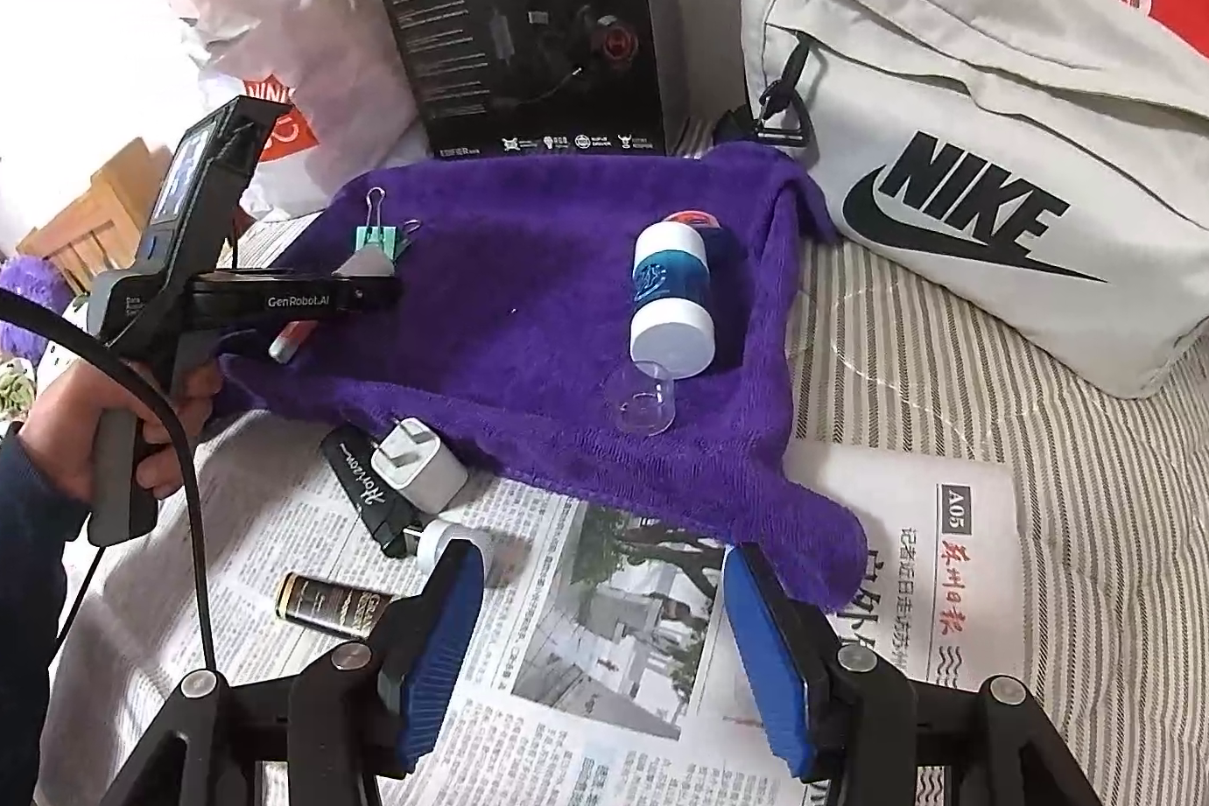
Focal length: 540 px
Query: With y measured downward from the top of the image, whose center has the higher y number, the bottle seen at (x=672, y=327) or the Nike pouch?
Result: the bottle
Query: Which sits closer to the frame's right border: the bottle seen at (x=672, y=327) or the Nike pouch?
Result: the Nike pouch
Query: Does hugging the right side of the frame give less or more clearance from the Nike pouch than hugging the left side?
Result: less
Query: If the items were listed from top to bottom as they appear in the image, would the bottle seen at (x=672, y=327) come after the Nike pouch?
Result: yes
